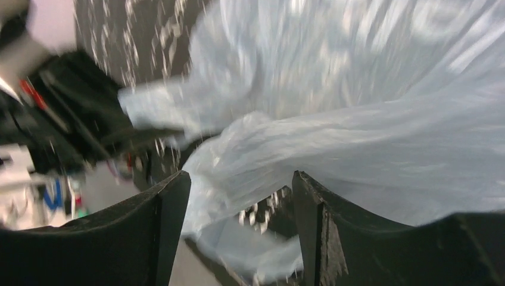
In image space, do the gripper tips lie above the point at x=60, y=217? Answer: Yes.
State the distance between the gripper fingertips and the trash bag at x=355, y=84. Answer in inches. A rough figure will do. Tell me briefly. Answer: The gap between the jaw tips and the trash bag at x=355, y=84 is about 5 inches.
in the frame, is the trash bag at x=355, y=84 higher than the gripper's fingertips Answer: Yes.
